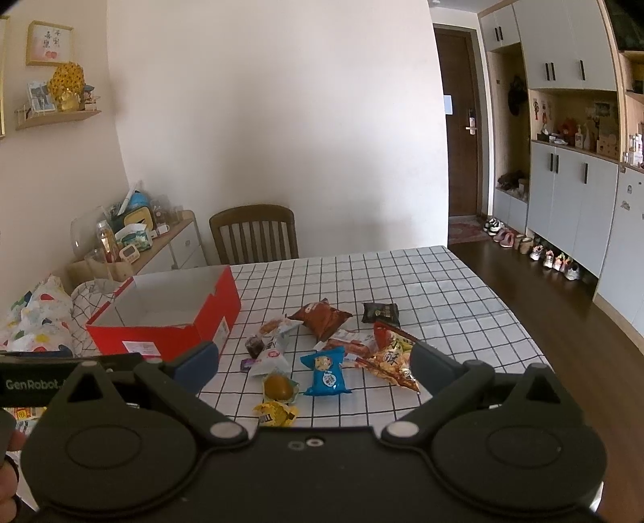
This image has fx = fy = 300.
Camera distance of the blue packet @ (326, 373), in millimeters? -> Around 401 mm.
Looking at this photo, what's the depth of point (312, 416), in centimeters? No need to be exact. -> 38 cm.
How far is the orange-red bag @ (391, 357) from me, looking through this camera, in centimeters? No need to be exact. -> Approximately 38 cm.
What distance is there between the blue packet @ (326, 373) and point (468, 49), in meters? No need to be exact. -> Around 3.38 m.
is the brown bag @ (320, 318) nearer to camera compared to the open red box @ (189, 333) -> no
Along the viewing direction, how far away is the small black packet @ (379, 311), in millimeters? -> Roughly 528 mm.
